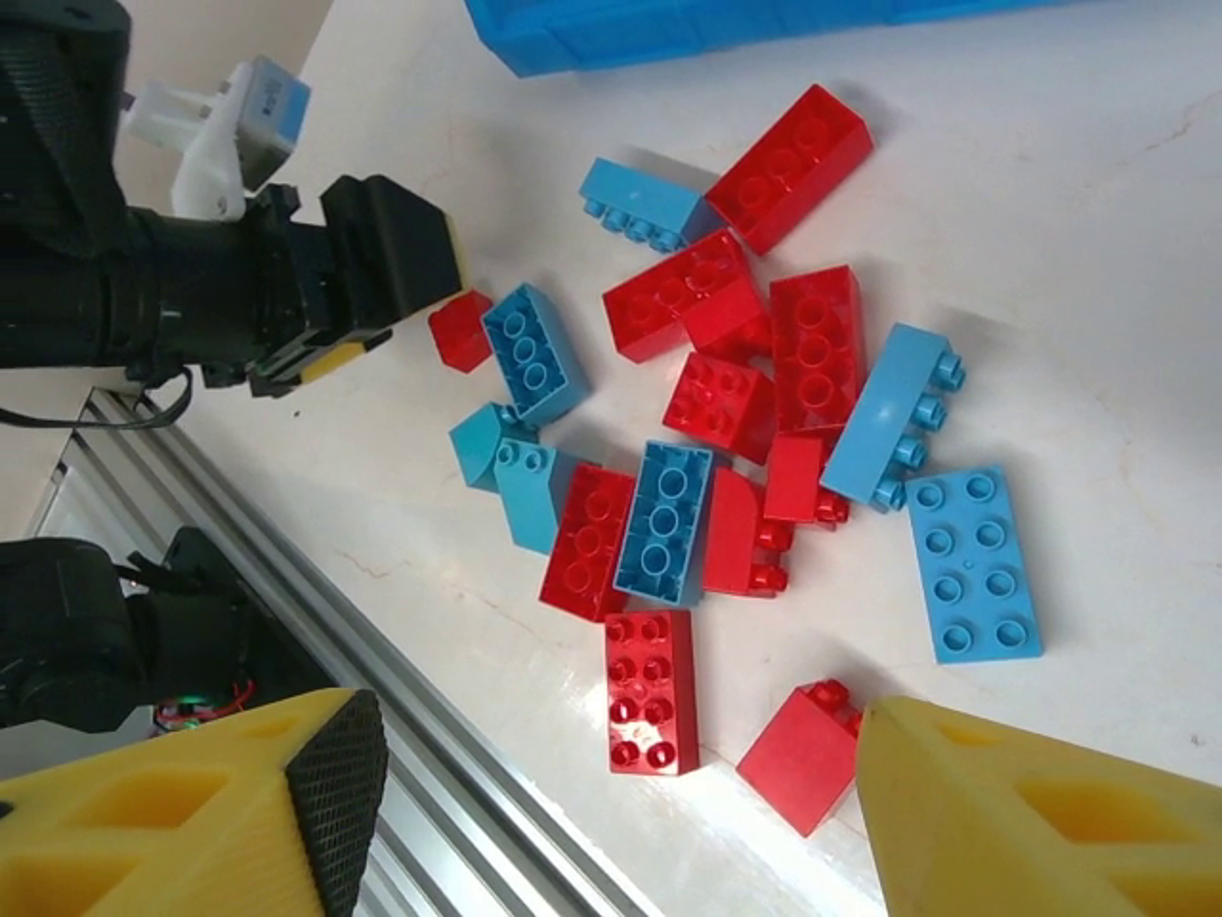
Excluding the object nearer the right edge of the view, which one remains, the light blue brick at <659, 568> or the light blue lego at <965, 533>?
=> The light blue brick.
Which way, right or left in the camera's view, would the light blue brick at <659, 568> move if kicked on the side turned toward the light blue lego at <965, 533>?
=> Left.
